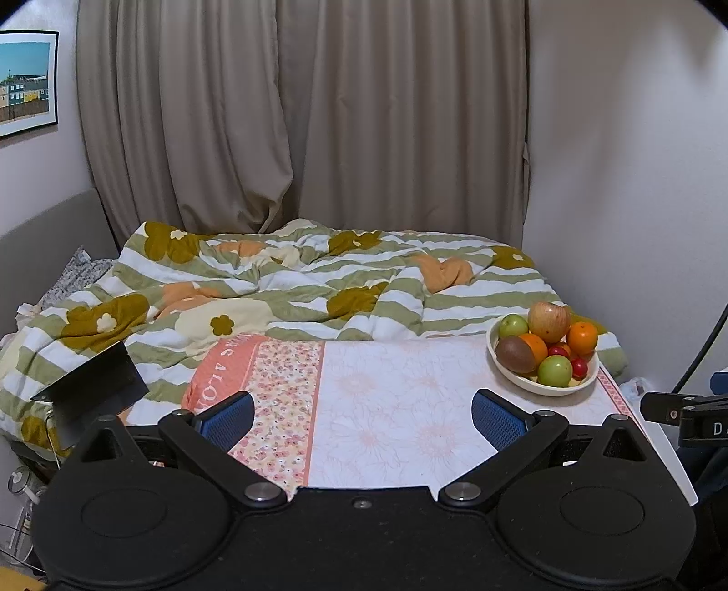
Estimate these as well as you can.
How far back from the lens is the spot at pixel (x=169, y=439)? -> It's 0.080 m away.
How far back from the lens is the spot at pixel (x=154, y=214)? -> It's 1.405 m away.
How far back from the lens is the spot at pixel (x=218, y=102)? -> It's 1.152 m away.
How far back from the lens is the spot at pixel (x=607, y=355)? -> It's 0.657 m away.
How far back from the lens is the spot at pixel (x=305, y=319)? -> It's 0.937 m away.
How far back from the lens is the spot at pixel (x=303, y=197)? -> It's 1.506 m away.
